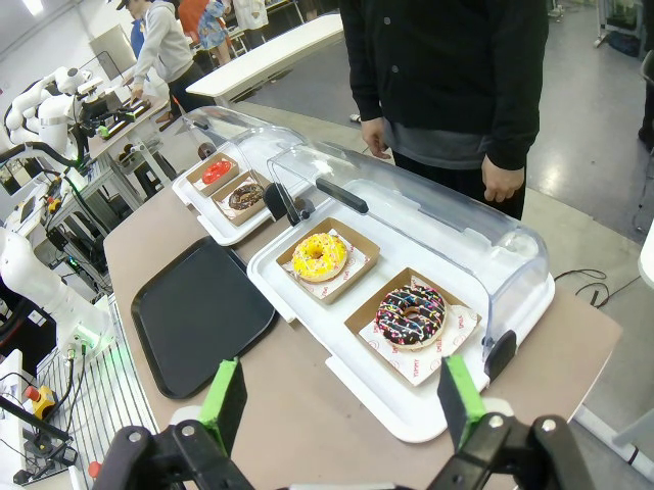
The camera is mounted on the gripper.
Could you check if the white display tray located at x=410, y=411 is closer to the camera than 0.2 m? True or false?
false
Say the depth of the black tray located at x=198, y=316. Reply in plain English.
Measured from the camera, the black tray located at x=198, y=316 is 0.661 m away.
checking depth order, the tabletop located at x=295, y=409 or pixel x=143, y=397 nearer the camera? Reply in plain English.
Measured from the camera, the closer of the tabletop located at x=295, y=409 and pixel x=143, y=397 is the tabletop located at x=295, y=409.
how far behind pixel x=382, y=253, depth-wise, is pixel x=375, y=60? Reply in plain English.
Pixel x=375, y=60 sits deeper in the scene than pixel x=382, y=253, by 0.111 m.
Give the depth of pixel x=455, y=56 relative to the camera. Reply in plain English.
The distance from the camera to pixel x=455, y=56 is 0.562 m.
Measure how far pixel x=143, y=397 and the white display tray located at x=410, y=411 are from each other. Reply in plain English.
Measured in 3D, the distance from pixel x=143, y=397 to the white display tray located at x=410, y=411 is 0.618 m.
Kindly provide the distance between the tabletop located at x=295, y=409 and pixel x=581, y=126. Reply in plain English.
The direct distance between the tabletop located at x=295, y=409 and pixel x=581, y=126 works out to 2.295 m.
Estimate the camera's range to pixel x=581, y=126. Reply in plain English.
The camera sees pixel x=581, y=126 at a depth of 1.789 m.
